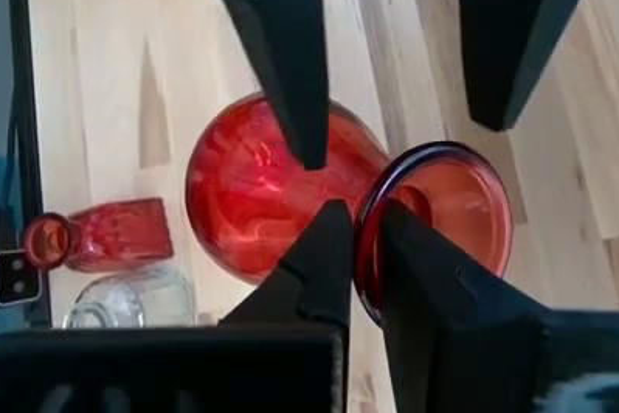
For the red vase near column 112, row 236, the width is 4.6cm.
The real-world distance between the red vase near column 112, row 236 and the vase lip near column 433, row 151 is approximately 31.2cm.
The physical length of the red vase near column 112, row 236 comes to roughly 10.9cm.
